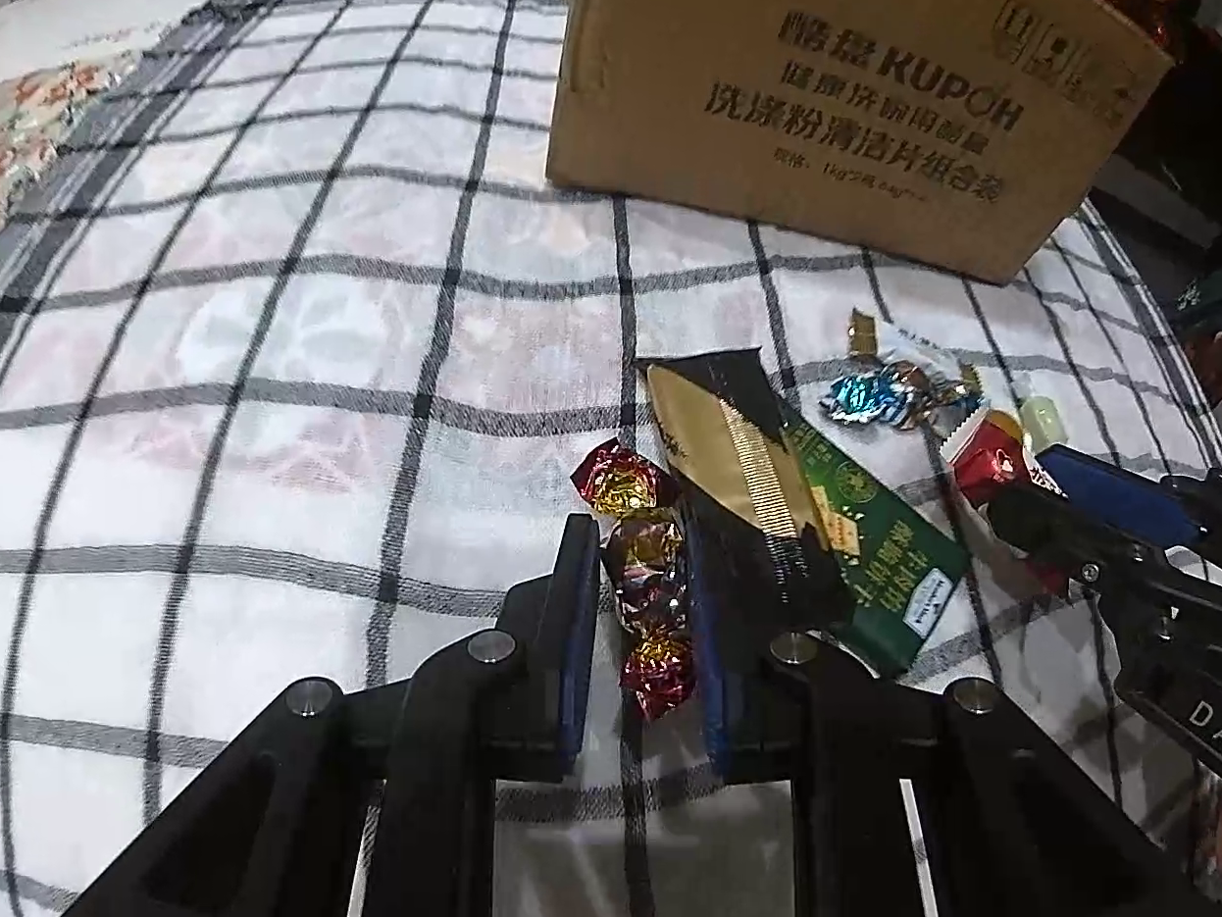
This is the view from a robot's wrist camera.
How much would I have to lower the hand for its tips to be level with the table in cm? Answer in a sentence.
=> The fingertips are 2.4 cm off the table.
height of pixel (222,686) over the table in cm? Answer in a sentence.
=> Measured up from the table, pixel (222,686) is at 0.0 cm.
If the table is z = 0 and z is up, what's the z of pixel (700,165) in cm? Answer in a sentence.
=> Relative to the table, the height of pixel (700,165) is 2.5 cm.
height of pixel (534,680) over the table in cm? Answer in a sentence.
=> Relative to the table, the height of pixel (534,680) is 6.4 cm.
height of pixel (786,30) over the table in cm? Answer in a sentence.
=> Relative to the table, the height of pixel (786,30) is 8.8 cm.
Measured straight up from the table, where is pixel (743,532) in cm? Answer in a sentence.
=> Pixel (743,532) is 1.8 cm above the table.
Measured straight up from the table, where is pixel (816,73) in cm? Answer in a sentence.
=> Measured up from the table, pixel (816,73) is at 7.6 cm.
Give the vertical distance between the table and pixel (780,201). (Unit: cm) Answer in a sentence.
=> Measured up from the table, pixel (780,201) is at 1.6 cm.
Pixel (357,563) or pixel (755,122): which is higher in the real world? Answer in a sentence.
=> The one that's higher is pixel (755,122).
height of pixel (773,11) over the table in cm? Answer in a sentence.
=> Measured up from the table, pixel (773,11) is at 9.3 cm.
